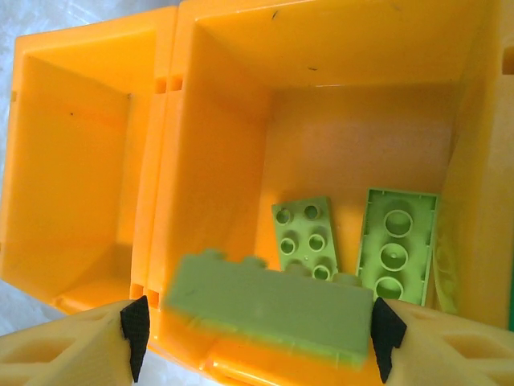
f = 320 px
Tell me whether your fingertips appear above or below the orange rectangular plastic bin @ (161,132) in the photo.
below

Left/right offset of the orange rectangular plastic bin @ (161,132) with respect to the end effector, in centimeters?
4.0 cm to the left

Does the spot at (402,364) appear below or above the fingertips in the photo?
below

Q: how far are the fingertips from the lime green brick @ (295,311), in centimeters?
approximately 1.2 cm

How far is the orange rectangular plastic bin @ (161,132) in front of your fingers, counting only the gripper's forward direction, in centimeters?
approximately 6.1 cm

